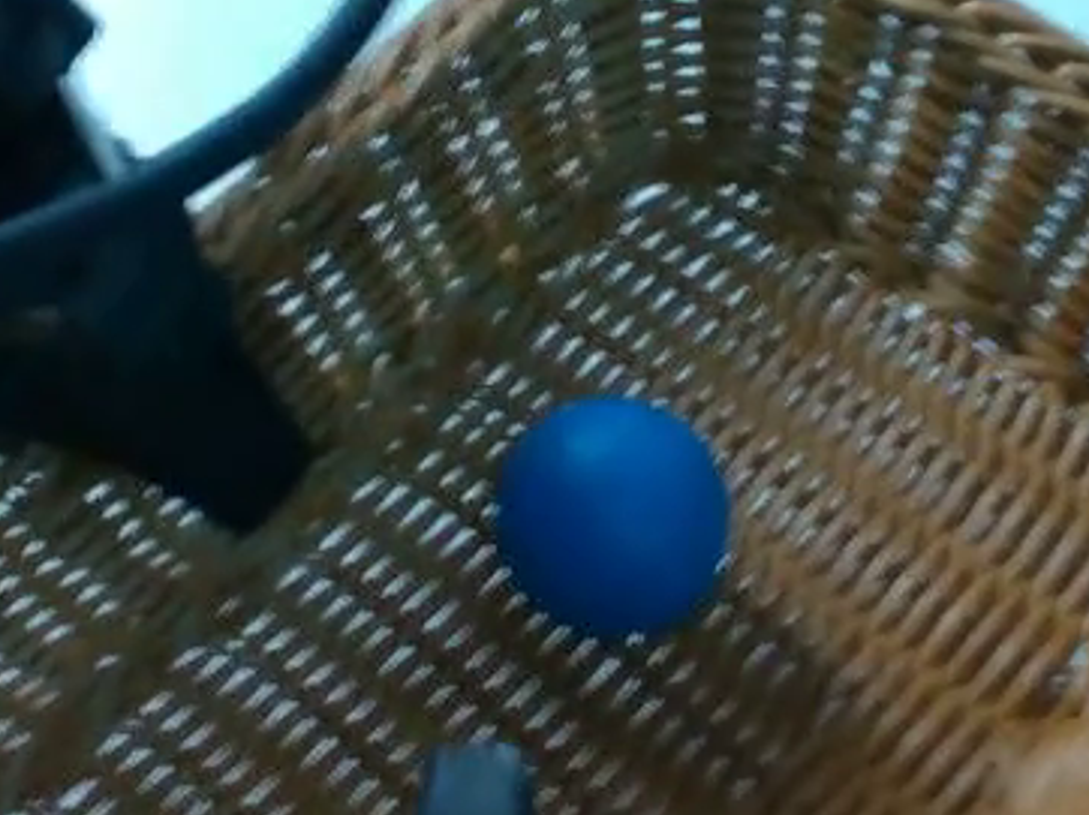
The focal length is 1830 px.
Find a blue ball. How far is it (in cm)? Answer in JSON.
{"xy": [612, 527], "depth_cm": 35.9}
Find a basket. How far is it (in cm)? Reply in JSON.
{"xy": [55, 777], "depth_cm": 39.0}
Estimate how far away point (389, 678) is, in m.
0.397
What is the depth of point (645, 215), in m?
0.446
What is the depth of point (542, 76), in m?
0.399
